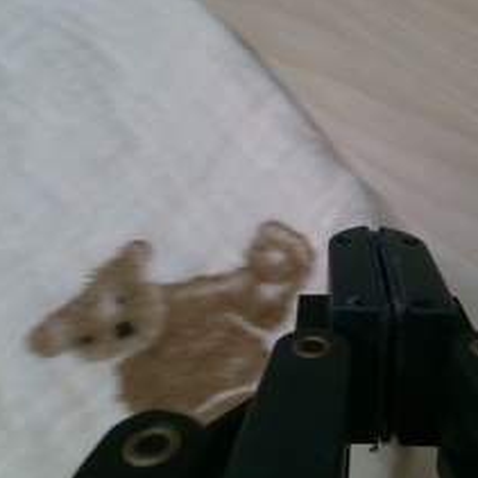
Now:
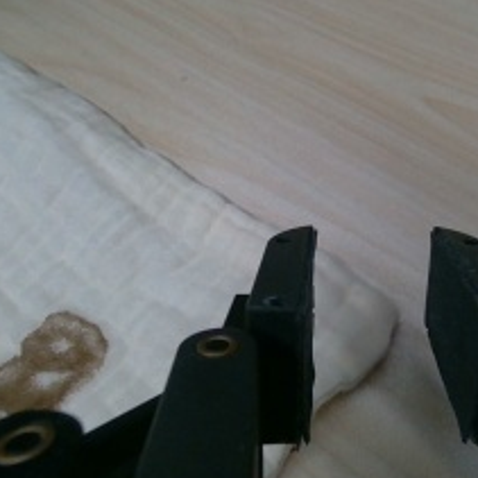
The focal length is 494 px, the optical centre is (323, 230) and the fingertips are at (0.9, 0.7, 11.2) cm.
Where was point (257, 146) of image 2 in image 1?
[468, 102]
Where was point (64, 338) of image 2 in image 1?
[278, 249]
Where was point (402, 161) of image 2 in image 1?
out of view
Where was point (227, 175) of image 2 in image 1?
[438, 126]
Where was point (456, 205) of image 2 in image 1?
out of view
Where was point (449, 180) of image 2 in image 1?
out of view
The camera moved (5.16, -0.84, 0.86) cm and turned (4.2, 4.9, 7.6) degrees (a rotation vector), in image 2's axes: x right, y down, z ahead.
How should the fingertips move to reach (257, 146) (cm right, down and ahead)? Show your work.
Same point in image 1: (468, 102)
Lens distortion: small
Without the rotation = (468, 102) rotated by (-4.2, -4.9, -7.6) degrees = (406, 127)
Shift in x = 406 - 257 = 149 px
Pixels from centre = 406 - 323 = 83 px
Depth = (focal length · move right - pixels from centre · move ahead) / shift = (494 · 5.16 - 83 · 0.86) / 149 = (2549.04 - 71.38) / 149 = 2477.66 / 149 = 16.6 cm
Right of the camera = (x - centre x) · depth / focal length = (257 - 323) · 16.6 / 494 = -2.2 cm
Down from the camera = (y - centre y) · depth / focal length = (146 - 230) · 16.6 / 494 = -2.8 cm
From the fingertips = (right, down, depth) - fingertips = (-2.2, -2.8, 16.6) - (0.9, 0.7, 11.2) = (-3.1, -3.5, 5.4) cm
Between the fingers? no
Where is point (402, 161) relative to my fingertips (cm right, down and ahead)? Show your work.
Same point in image 1: out of view, so can't triangulate
Depth ≈ 15.6 cm
Right of the camera = (x - centre x) · depth / focal length = (402 - 323) · 15.6 / 494 = 2.5 cm
Down from the camera = (y - centre y) · depth / focal length = (161 - 230) · 15.6 / 494 = -2.2 cm
From the fingertips = (right, down, depth) - fingertips = (2.5, -2.2, 15.6) - (0.9, 0.7, 11.2) = (1.6, -2.9, 4.4) cm
Between the fingers? no
